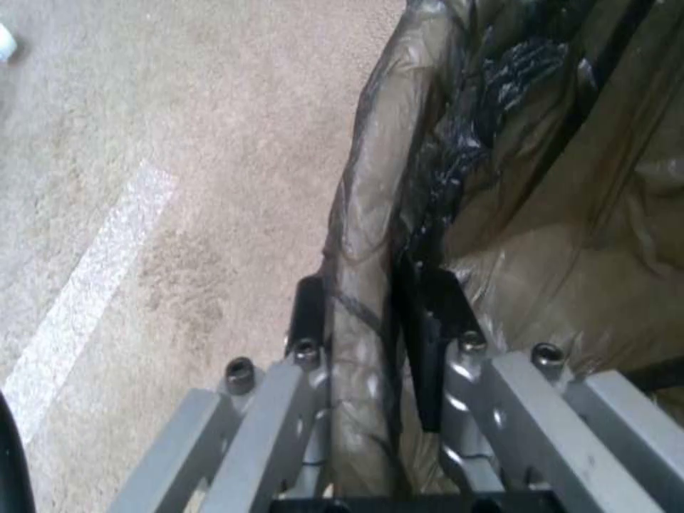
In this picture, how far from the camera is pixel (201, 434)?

Somewhere near 3.1 in.

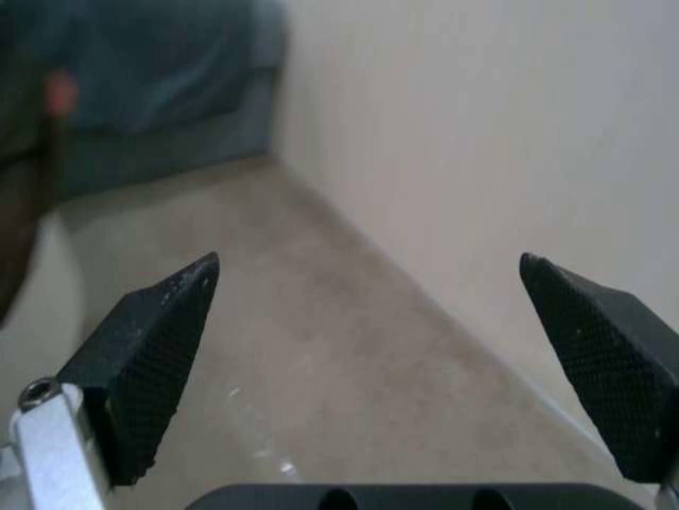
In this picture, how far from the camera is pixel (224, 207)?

Somewhere near 29.6 in.

